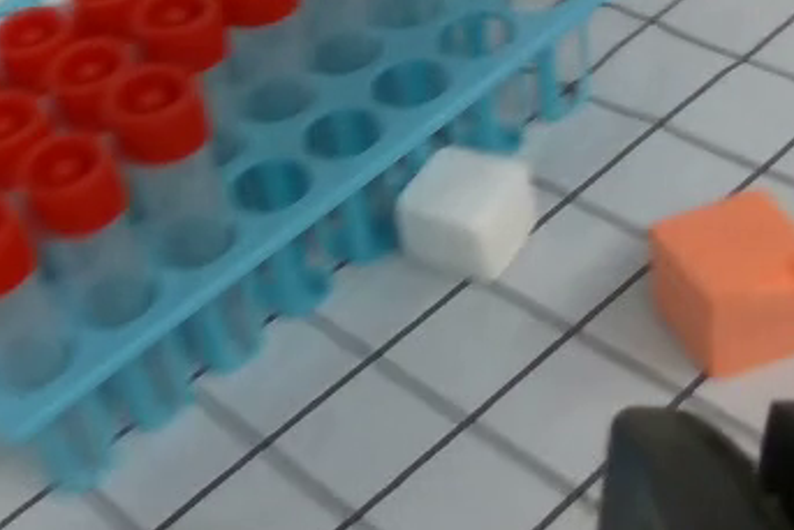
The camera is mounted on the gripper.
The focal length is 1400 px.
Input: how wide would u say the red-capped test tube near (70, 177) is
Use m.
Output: 0.025 metres
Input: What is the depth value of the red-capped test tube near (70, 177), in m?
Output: 0.400 metres
